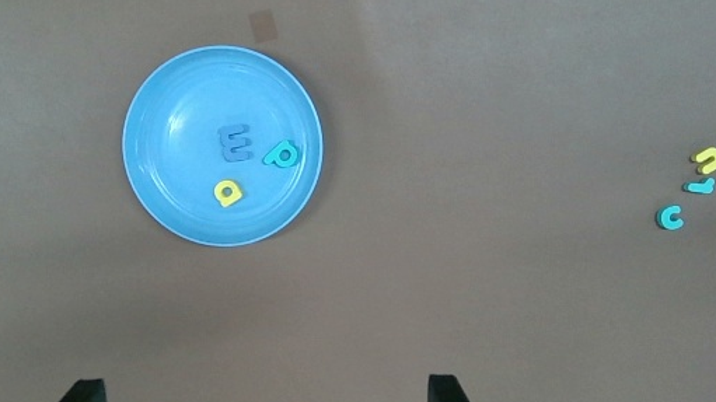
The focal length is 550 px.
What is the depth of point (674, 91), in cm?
54.8
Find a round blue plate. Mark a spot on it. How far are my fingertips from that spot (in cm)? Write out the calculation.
Where the fingertips would meet: at (270, 387), depth ~ 16.4 cm
Round blue plate: at (167, 121), depth ~ 55.1 cm
Forward = object depth - fingertip depth = 55.1 - 16.4 = 38.7 cm
Right of the fingertips ~ -12.8 cm
Down from the fingertips ~ -12.5 cm
Straight-line distance = sqrt(forward**2 + right**2 + down**2) = sqrt(38.7**2 + (-12.8)**2 + (-12.5)**2) = 42.6 cm
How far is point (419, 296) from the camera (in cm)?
57.6
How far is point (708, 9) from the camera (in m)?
0.54
